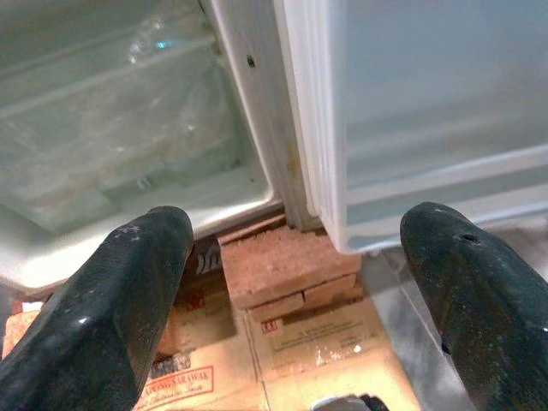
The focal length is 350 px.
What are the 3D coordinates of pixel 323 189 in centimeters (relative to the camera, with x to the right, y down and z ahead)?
(5.0, -1.6, 35.9)

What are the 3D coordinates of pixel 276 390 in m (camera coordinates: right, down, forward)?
(0.003, 0.332, 0.620)

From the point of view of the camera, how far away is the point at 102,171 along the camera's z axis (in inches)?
19.95

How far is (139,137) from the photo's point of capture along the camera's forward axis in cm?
48.1

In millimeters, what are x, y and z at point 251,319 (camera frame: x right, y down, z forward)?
(-48, 230, 695)

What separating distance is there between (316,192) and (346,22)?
220 millimetres

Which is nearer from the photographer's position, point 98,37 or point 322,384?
point 98,37

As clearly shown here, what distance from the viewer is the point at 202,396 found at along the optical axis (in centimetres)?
63.3

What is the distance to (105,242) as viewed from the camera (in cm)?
7.1

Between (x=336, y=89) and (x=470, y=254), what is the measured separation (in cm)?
18.3

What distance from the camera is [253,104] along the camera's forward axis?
0.34m

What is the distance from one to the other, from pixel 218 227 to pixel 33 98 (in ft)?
0.95

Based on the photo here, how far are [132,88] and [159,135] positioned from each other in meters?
0.08

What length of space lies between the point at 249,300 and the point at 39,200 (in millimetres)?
349

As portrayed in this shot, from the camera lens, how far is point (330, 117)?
25.2 cm

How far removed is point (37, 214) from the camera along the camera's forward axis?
0.53 meters

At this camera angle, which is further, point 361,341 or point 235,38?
point 361,341

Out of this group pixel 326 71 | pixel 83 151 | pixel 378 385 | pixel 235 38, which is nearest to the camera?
pixel 326 71

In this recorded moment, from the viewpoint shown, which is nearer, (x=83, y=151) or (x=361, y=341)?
(x=83, y=151)

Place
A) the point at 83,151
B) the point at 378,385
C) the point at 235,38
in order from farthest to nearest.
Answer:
the point at 378,385
the point at 83,151
the point at 235,38

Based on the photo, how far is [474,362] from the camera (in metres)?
0.07

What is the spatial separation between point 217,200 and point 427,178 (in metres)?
0.33

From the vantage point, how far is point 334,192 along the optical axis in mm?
325
